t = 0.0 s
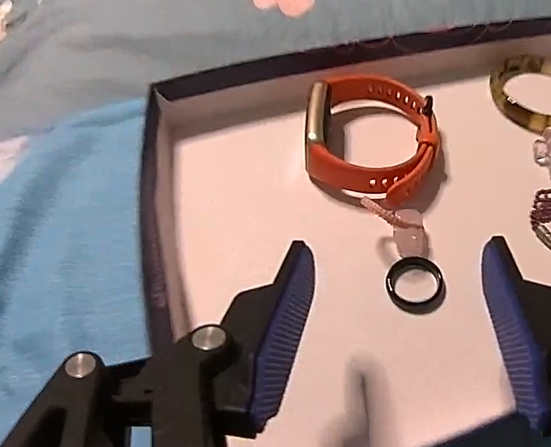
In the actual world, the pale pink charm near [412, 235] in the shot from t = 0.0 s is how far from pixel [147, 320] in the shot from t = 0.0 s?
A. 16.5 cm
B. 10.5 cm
B
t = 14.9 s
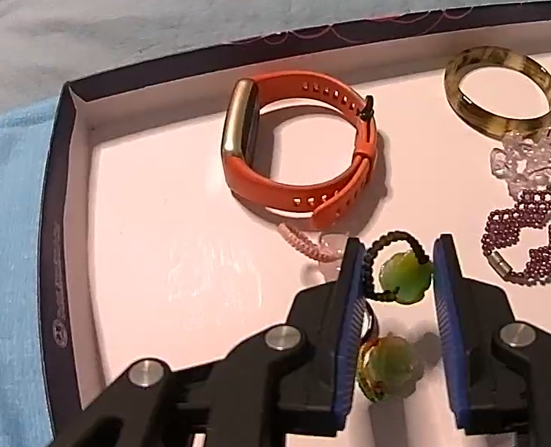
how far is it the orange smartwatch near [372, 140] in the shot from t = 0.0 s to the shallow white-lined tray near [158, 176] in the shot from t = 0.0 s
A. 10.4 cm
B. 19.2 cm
A
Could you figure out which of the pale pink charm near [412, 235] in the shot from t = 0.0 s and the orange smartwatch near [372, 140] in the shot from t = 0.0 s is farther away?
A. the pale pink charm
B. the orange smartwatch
B
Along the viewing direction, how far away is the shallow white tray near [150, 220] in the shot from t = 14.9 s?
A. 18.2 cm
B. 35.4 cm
A
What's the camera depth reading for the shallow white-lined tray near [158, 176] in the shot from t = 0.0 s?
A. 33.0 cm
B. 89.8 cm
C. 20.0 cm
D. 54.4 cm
C
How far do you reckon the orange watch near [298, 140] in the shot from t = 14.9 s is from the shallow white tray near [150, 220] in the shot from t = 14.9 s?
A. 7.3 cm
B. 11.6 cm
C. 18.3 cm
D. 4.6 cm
A
